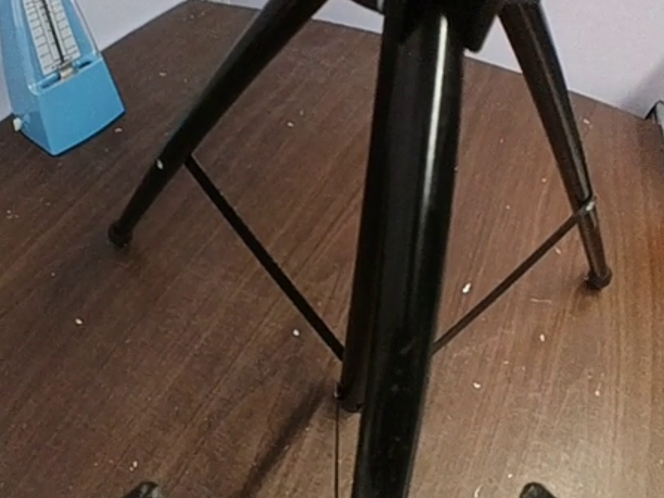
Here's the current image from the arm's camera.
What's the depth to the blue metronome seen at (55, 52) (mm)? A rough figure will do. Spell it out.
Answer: three hundred ninety-five millimetres
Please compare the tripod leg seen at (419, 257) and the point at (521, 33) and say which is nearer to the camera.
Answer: the tripod leg seen at (419, 257)
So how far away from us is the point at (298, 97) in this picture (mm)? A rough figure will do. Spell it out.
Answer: five hundred five millimetres
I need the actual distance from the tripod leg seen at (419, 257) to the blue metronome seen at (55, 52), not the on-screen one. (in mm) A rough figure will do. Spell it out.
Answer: four hundred forty-eight millimetres
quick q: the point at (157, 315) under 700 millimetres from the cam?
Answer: yes
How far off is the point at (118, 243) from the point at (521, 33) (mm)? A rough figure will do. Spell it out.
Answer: three hundred nineteen millimetres
